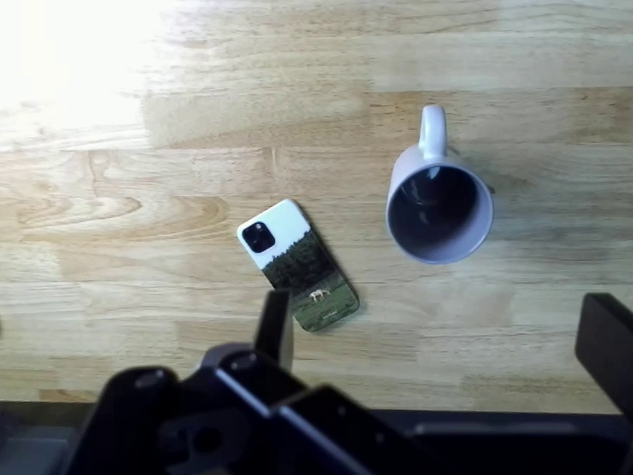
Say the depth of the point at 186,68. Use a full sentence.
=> The point at 186,68 appears at a camera distance of 52.6 centimetres.
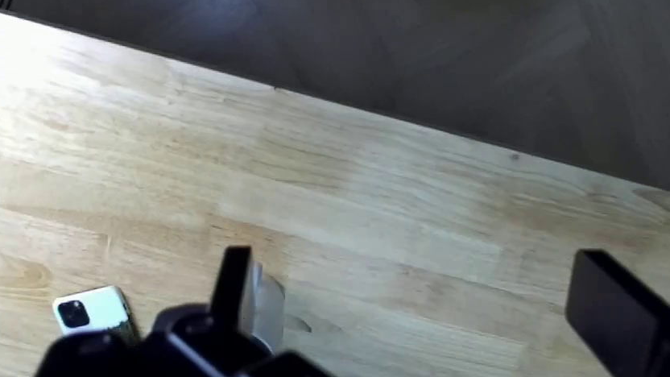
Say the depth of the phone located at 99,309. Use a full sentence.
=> The phone located at 99,309 appears at a camera distance of 60.2 centimetres.
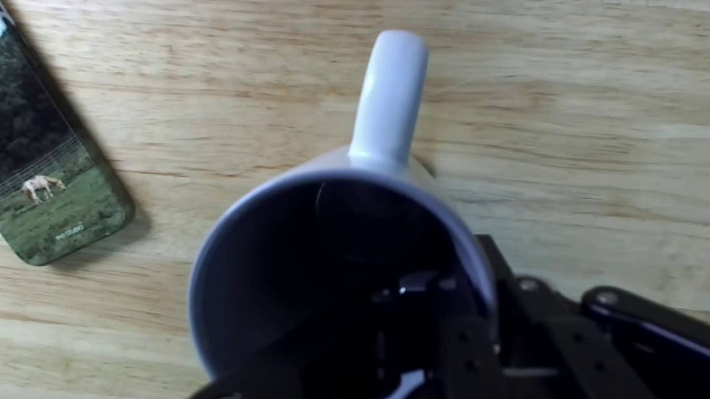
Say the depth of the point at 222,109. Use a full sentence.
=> The point at 222,109 appears at a camera distance of 24.8 centimetres.
